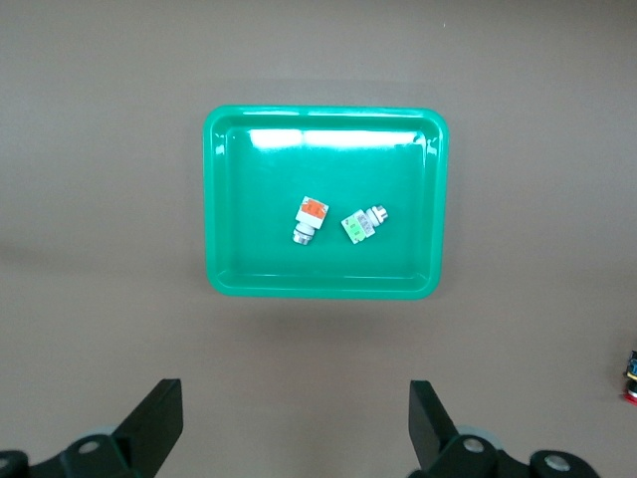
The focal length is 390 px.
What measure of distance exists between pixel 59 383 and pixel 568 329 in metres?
0.816

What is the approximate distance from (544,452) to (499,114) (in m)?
0.529

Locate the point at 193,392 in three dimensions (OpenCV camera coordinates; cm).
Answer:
(-20.7, 24.2, 62.2)

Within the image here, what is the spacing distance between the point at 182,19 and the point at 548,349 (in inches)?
28.44

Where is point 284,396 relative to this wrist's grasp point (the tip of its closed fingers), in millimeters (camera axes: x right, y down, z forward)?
(-50, 186, 457)

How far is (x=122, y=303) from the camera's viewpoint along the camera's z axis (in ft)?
1.951

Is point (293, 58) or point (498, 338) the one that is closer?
point (293, 58)

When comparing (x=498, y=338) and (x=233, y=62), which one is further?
(x=498, y=338)

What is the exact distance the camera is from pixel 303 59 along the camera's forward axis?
1.723 ft

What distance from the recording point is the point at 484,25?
0.514 metres

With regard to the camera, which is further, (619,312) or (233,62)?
(619,312)

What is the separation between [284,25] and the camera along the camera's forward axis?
1.697ft

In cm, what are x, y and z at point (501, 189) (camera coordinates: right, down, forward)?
(25.9, -7.7, 55.5)

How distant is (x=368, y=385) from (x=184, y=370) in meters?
0.295

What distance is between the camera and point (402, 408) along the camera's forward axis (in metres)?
0.621

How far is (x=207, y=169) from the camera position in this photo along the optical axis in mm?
524

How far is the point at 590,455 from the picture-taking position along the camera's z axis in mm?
633

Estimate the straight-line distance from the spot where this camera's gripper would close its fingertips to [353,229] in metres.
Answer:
0.402

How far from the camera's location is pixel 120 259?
1.907 feet

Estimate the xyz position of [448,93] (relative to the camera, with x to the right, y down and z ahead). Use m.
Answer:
(0.175, -0.208, 0.531)

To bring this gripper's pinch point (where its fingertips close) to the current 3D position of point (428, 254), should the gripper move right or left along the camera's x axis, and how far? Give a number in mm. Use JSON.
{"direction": "right", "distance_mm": 163}

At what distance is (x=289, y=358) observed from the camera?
60.8 centimetres

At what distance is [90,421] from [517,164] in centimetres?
78.4

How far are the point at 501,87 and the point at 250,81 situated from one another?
346 millimetres

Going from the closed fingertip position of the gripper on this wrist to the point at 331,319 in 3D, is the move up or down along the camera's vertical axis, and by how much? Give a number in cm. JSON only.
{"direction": "down", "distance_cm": 5.5}
